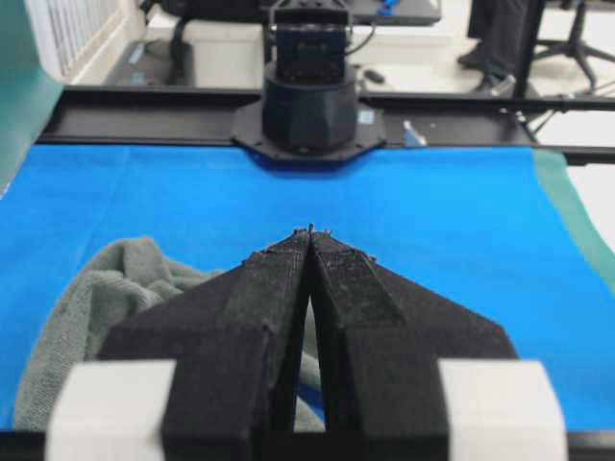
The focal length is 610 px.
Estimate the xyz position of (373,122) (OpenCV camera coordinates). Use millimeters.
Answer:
(96, -130, 765)

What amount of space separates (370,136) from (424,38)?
52.3 centimetres

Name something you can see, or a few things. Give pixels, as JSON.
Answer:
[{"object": "towel", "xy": [97, 308]}]

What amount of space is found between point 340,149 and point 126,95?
1.064ft

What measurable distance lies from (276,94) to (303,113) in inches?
1.43

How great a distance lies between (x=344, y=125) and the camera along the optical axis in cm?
69.9

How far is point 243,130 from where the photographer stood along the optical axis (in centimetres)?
74.6

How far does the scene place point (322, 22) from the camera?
615 millimetres

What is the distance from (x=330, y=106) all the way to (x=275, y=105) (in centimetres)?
6.2

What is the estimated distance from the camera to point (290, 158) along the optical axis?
2.272ft

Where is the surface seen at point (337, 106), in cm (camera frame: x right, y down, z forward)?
(4.6, -13.3, 67.4)

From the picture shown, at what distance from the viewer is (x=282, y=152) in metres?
0.701

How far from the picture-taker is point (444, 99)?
84.2 cm

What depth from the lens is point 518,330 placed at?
1.642 ft

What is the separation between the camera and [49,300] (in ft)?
1.676
